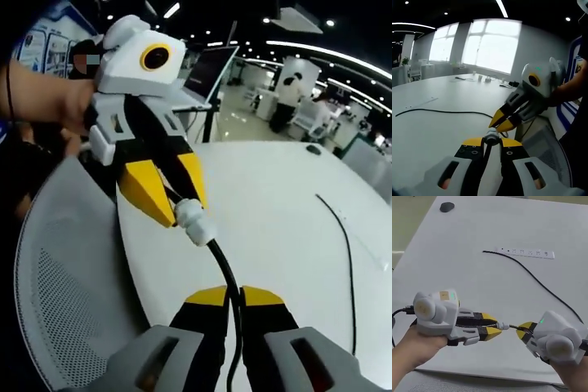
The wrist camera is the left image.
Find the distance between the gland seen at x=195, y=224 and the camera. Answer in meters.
Approximately 0.106 meters.
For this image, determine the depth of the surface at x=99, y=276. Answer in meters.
Approximately 0.233 meters.
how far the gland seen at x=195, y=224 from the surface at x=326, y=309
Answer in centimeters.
Approximately 33.1 centimeters.
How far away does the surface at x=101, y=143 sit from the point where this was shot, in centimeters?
Approximately 10.6 centimeters.
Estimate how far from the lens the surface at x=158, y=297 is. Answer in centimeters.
Approximately 23.9 centimeters.
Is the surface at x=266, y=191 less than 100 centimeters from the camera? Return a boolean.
True
